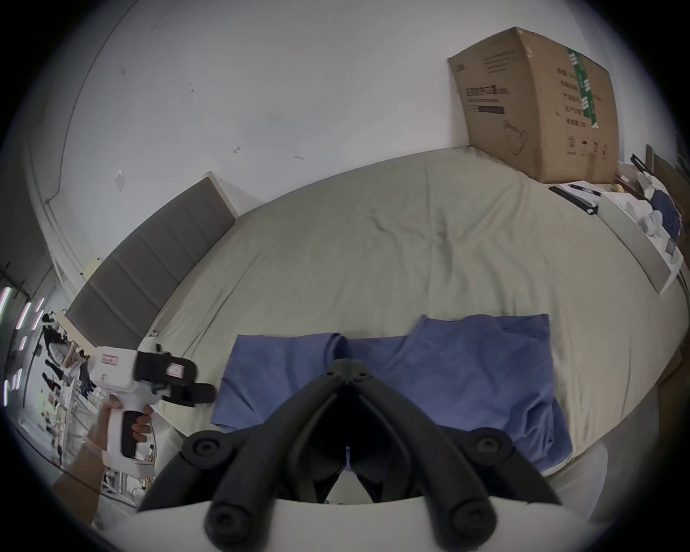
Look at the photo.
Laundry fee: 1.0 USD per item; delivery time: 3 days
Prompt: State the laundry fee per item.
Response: 1.0 USD

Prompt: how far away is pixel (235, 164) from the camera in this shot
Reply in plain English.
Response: The camera's distance to pixel (235, 164) comes out to 40.0 in.

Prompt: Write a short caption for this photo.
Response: Blue fabric on a bed, seen from a gripper

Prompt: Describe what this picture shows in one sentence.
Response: A fisheye view past a black gripper shows a blue cloth laid on a bed with a pale greenish sheet, with a cardboard box at the far right and a hand holding another gripper device at the left.

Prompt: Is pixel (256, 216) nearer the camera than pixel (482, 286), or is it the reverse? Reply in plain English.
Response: Checking pixel (256, 216) against pixel (482, 286), the one with less depth is pixel (482, 286).

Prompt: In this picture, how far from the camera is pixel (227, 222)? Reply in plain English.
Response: The range from the camera to pixel (227, 222) is 44.8 in.

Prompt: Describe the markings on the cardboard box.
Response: Dark printed characters and symbols, plus green tape

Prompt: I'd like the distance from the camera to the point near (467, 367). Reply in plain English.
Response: Along the camera's viewing axis, the point near (467, 367) is 7.1 in out.

